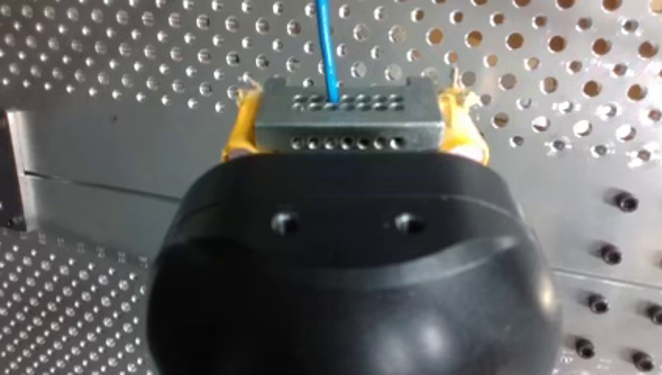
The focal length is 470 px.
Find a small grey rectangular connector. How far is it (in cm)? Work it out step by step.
Location: (384, 119)
Opposite edges: (258, 114), (441, 114)
Size in the image = 441 - 258 = 183 px
True size ≈ 4.7 cm
Depth = focal length · true size / size in the image = 470 · 4.7 / 183 = 12.1 cm
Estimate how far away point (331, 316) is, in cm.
6.6
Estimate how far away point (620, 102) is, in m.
0.233
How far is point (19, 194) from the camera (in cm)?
37.5
